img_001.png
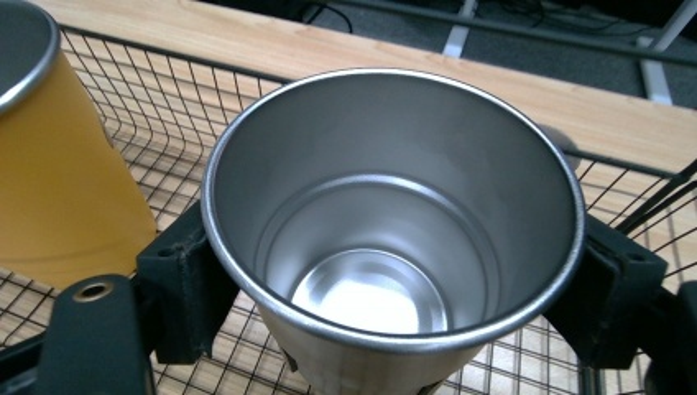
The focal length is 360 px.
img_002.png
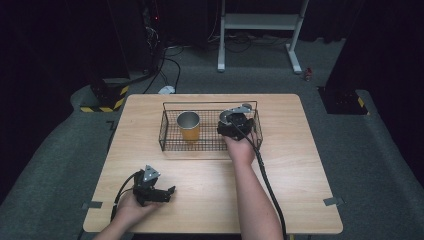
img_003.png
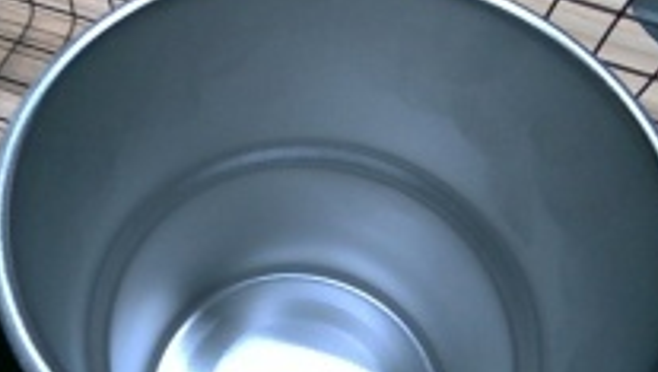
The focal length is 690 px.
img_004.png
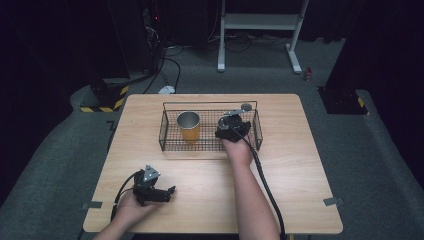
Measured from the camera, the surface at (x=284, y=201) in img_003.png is 4 inches away.
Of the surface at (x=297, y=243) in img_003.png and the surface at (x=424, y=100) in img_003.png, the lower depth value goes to the surface at (x=424, y=100) in img_003.png.
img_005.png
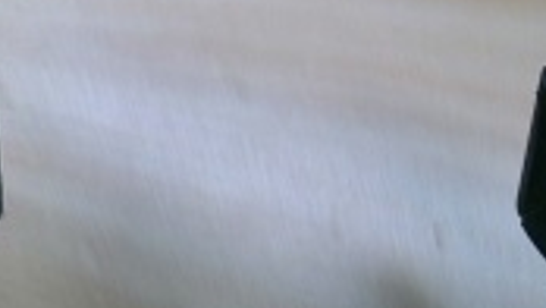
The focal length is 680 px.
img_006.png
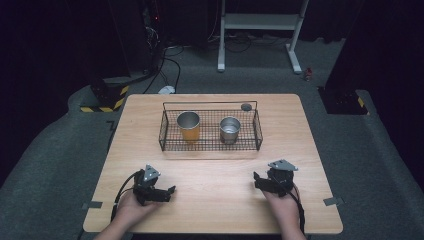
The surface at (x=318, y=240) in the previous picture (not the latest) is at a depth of 5 inches.
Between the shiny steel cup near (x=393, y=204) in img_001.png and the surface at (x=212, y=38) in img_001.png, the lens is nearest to the shiny steel cup near (x=393, y=204) in img_001.png.
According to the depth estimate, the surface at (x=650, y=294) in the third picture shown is 3 inches from the camera.
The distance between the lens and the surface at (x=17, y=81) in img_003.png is 7 inches.
